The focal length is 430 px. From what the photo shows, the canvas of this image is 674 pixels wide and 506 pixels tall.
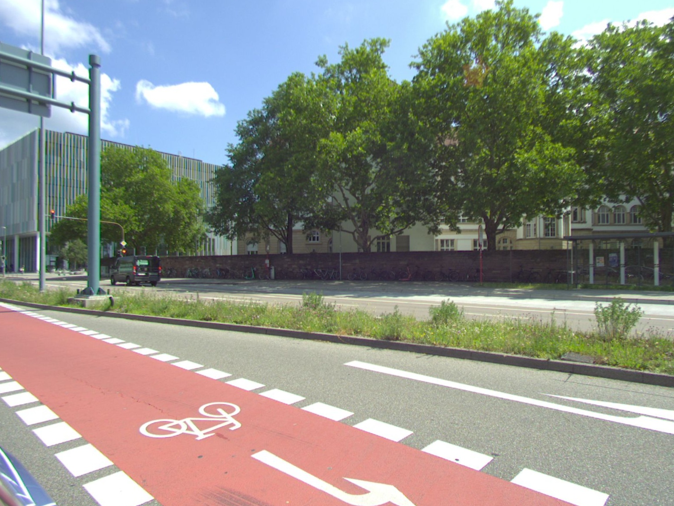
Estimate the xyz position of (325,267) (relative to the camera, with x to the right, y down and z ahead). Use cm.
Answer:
(-90, 114, 3607)

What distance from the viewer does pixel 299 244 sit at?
2338 inches

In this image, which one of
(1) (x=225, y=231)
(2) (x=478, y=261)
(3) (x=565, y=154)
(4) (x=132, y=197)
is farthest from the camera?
(4) (x=132, y=197)

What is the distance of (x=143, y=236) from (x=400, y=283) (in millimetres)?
40294

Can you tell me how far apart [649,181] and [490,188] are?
37.8 feet

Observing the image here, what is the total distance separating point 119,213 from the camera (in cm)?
4761

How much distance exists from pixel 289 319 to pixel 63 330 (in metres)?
4.89

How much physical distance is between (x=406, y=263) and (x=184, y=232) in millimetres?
35551

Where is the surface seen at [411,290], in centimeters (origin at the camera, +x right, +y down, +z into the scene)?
(408, 201, 2350)

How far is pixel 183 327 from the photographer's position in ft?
30.8

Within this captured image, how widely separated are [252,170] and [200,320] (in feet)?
91.4

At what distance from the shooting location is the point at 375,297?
21665mm

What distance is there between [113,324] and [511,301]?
14826mm

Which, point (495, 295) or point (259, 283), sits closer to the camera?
point (495, 295)

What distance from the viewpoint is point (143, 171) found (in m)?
55.0

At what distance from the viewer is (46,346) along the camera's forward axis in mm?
7730

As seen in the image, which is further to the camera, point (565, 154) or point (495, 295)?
point (565, 154)

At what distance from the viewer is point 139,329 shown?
9.42m

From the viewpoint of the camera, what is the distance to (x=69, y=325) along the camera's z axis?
1023 cm

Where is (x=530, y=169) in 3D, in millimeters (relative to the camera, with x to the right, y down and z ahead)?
(10021, -4218, 22014)

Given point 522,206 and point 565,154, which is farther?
point 522,206

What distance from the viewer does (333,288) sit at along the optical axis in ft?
89.8

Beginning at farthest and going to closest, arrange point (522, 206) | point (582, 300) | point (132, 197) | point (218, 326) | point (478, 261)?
point (132, 197) > point (478, 261) > point (522, 206) > point (582, 300) > point (218, 326)
